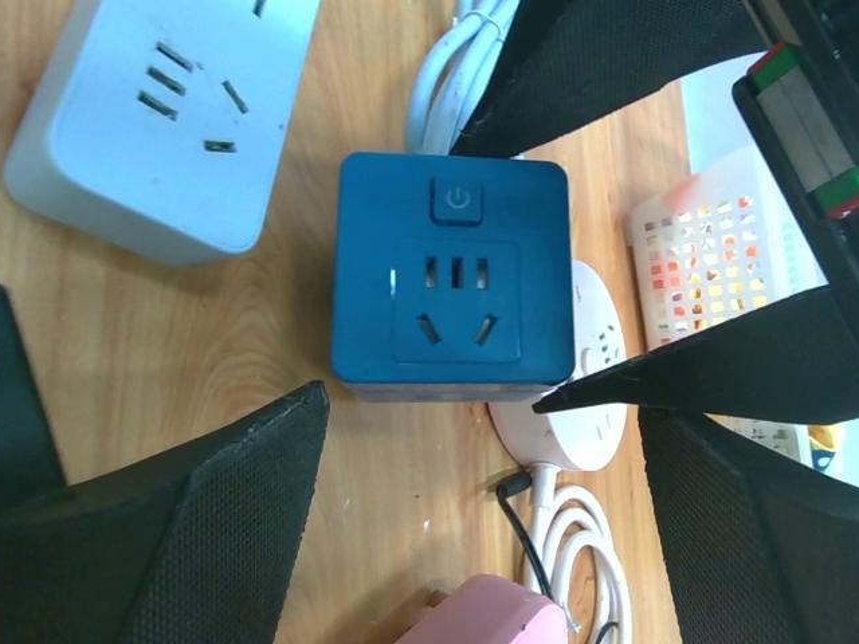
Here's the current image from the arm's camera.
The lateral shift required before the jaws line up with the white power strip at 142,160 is 6.6 centimeters to the left.
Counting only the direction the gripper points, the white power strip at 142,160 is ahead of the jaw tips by 1.6 centimeters.
